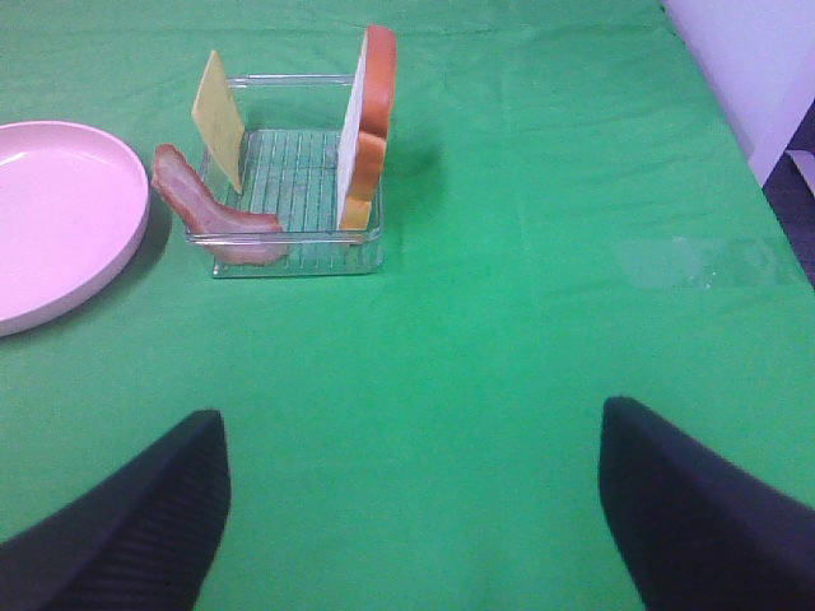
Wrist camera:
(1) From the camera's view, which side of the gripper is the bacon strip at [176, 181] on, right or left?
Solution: left
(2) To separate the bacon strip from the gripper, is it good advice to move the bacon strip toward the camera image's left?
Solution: yes
